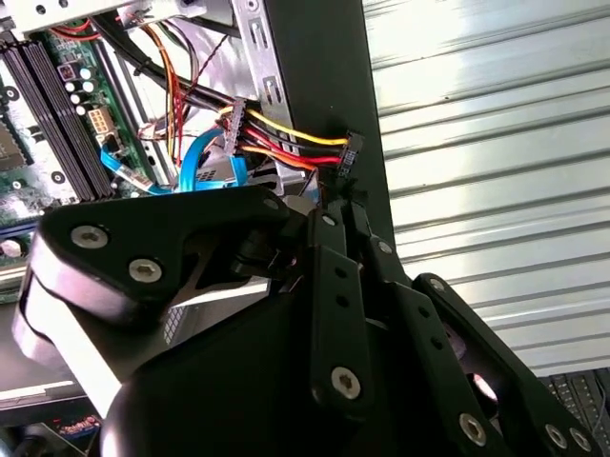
Q1. Is the spot at (579, 158) nearer the camera than the spot at (416, 40) is?
A1. no

Q2. Estimate depth: the spot at (360, 137). Measure in mm.
A2. Maybe 159 millimeters.

Q3. Depth reading at the spot at (30, 429), in mm?
A3. 533 millimeters from the camera.

Q4. Estimate the camera's range to the spot at (403, 136). Measure in mm.
A4. It's about 342 millimeters away.

Q5. How far off is the spot at (545, 72) from the spot at (453, 85), in mm?
A5. About 77 millimeters, straight-line.

Q6. Does the gap between the lens and the spot at (545, 72) exceed 500 millimeters?
A6. no

Q7. Depth to the spot at (453, 85), please. Measure in mm.
A7. About 319 millimeters from the camera.

